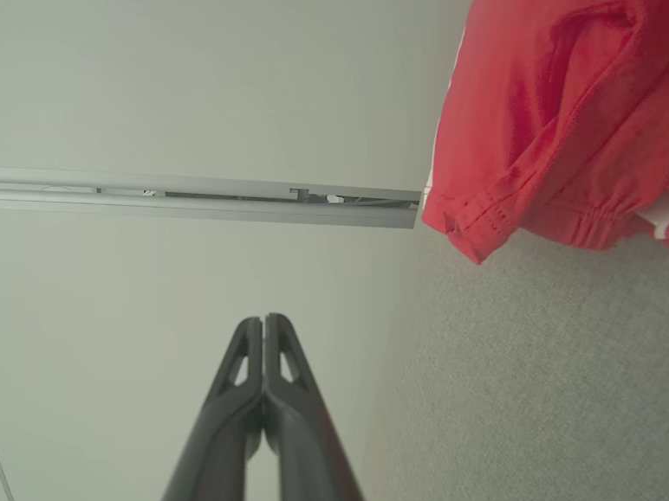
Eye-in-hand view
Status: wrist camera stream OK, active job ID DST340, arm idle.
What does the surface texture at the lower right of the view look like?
It's a grey surface with a fine speckled, carpet-like texture.

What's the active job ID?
DST340

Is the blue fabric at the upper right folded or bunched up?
The fabric at the upper right is red, not blue, and it's bunched with folds.

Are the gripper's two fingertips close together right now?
Yes, the two fingertips are right next to each other.

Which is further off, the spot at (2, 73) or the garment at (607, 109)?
The spot at (2, 73)

